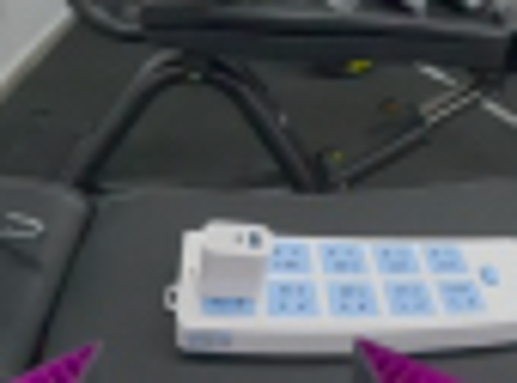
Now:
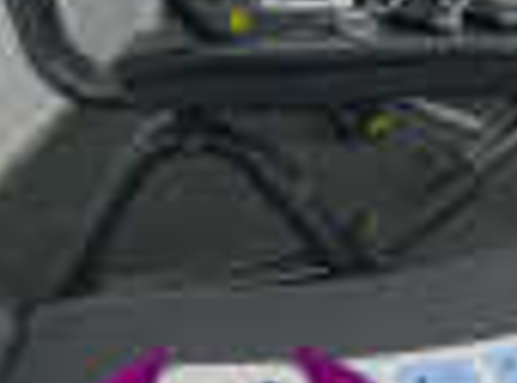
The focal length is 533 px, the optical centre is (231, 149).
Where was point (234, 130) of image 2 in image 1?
[228, 67]
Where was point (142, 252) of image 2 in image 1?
[137, 160]
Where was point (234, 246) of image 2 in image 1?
[217, 161]
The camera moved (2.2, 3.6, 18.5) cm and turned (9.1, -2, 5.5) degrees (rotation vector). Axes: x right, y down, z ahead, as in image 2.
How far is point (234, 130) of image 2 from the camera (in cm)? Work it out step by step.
Same point in image 1: (228, 67)
Lens distortion: small
Corrected for the turn = (228, 67) rotated by (-9.1, 2, -5.5) degrees = (243, 152)
Disparity in y = 152 − 130 = 22 px
Pixels from centre = 152 − 149 = 3 px
Depth = (focal length × move down − pixels from centre × move ahead) / disparity = (533 × 3.6 − 3 × 18.5) / 22 = (1918.8 − 55.5) / 22 = 1863.3 / 22 = 84.7 cm
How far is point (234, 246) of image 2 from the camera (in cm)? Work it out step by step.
Same point in image 1: (217, 161)
Lens distortion: small
Corrected for the turn = (217, 161) rotated by (-9.1, 2, -5.5) degrees = (241, 247)
Disparity in x = 241 − 234 = 7 px, too small to triangulate
Depth by eye ≈ 136.1 cm
